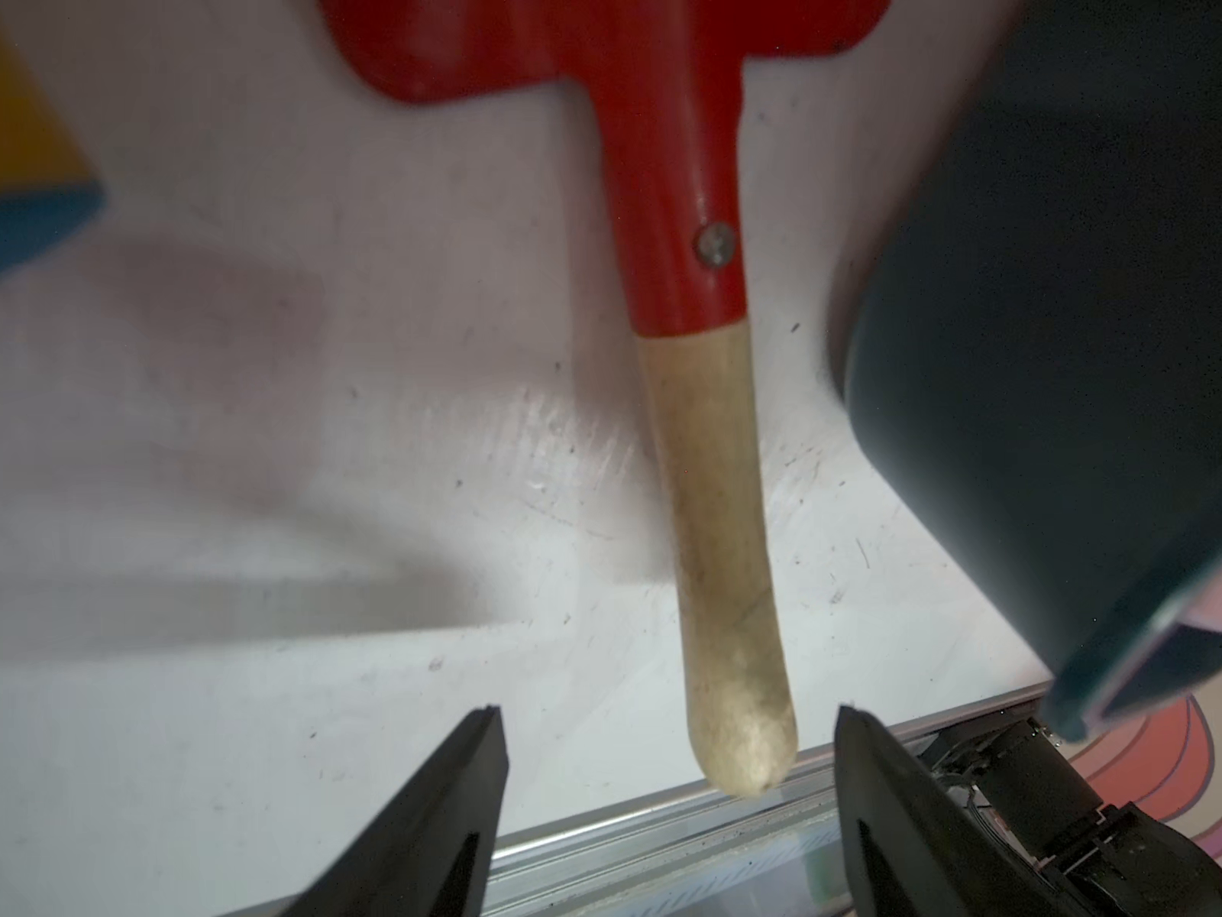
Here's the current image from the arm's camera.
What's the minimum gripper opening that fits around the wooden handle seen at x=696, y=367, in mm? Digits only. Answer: 15
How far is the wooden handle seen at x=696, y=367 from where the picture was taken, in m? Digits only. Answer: 0.070
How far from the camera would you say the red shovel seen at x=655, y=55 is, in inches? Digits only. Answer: 2.2
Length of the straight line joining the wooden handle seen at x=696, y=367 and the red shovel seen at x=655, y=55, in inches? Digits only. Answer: 1.3
